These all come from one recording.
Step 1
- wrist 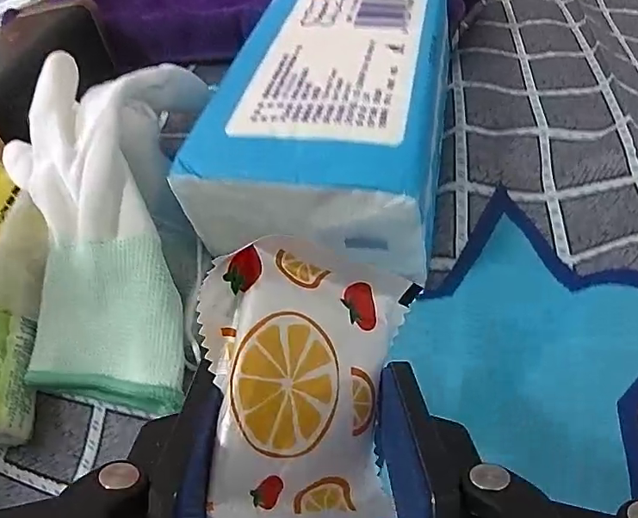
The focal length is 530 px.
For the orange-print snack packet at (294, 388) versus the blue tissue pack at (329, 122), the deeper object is the blue tissue pack.
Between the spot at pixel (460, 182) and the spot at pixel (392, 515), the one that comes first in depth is the spot at pixel (392, 515).
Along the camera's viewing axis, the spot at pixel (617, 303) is 17 cm out.
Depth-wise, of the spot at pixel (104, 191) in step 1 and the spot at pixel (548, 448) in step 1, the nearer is the spot at pixel (548, 448) in step 1.
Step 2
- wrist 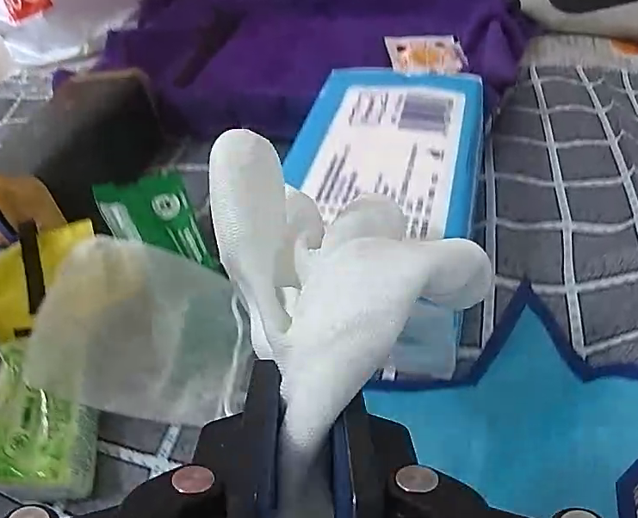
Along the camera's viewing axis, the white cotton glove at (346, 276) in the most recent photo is 12 cm out.
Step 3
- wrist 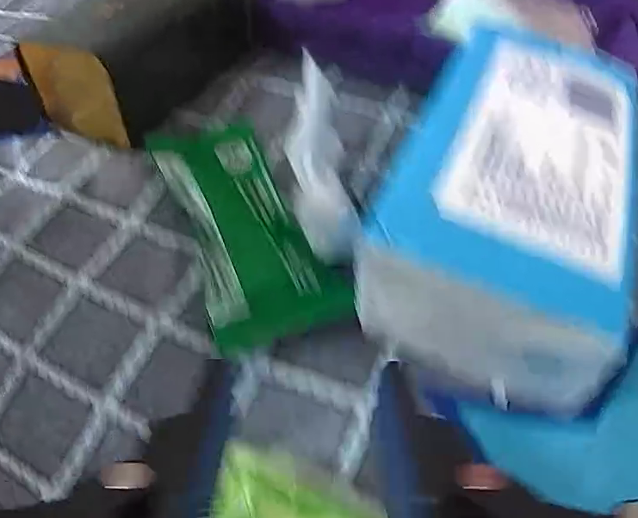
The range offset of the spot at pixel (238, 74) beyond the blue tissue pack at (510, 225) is 14 cm.
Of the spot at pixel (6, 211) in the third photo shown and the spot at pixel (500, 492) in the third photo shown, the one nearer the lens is the spot at pixel (500, 492) in the third photo shown.
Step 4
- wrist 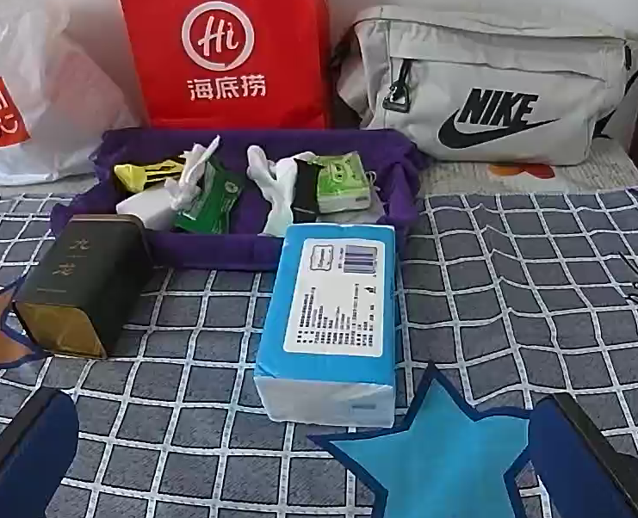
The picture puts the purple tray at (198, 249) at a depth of 47 cm.
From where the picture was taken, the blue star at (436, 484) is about 31 cm away.
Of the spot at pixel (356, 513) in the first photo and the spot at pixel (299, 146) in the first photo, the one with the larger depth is the spot at pixel (299, 146) in the first photo.
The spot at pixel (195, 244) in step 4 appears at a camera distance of 47 cm.
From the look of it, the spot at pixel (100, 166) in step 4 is 55 cm from the camera.
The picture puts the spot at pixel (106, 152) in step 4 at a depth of 60 cm.
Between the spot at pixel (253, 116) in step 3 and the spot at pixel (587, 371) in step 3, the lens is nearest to the spot at pixel (587, 371) in step 3.
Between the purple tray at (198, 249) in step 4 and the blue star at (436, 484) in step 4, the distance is 29 cm.
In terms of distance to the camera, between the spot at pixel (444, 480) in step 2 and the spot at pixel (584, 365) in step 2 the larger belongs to the spot at pixel (584, 365) in step 2.
